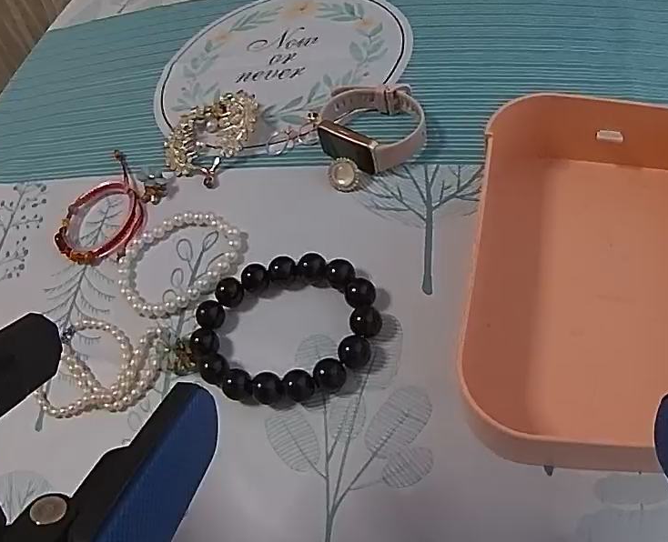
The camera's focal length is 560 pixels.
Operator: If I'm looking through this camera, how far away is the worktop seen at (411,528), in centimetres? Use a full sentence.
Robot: The worktop seen at (411,528) appears at a camera distance of 21.7 centimetres.
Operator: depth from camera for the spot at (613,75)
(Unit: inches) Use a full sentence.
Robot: Seen from the camera, the spot at (613,75) lies at a depth of 12.9 inches.
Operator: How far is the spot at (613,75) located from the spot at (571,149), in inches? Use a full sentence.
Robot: Between the spot at (613,75) and the spot at (571,149), the distance is 3.7 inches.
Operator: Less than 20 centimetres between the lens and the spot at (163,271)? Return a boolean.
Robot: False
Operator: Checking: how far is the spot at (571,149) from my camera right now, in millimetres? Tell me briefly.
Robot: The depth of the spot at (571,149) is 288 millimetres.
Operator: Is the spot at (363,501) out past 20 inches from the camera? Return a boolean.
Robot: False
